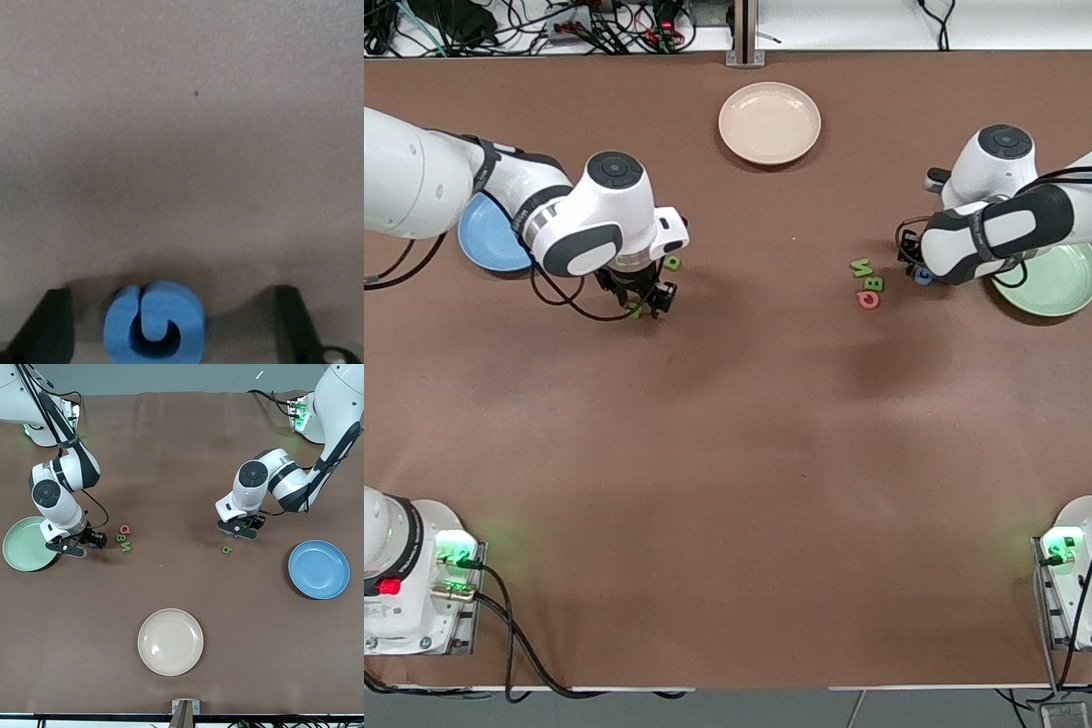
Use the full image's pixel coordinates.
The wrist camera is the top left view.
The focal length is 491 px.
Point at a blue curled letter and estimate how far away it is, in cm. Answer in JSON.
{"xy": [154, 331], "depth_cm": 15.0}
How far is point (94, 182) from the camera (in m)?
0.15
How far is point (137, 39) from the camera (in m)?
0.14
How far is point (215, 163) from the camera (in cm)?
14.8
